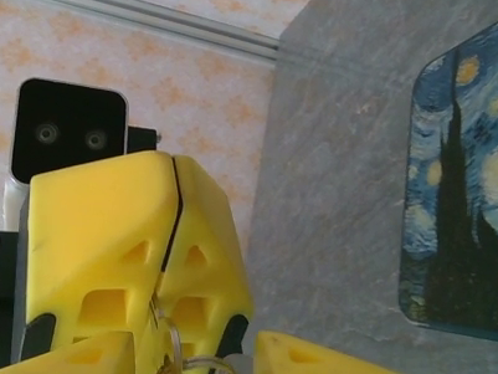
How deep is the key at pixel (179, 365) relative to the fingertips, in the gripper's pointing direction? I need it in millimeters. Leave out the unit.
10
To line the hand up with the key at pixel (179, 365), how far left or right, and how far up or down? I need it in millimeters.
left 4, then down 14
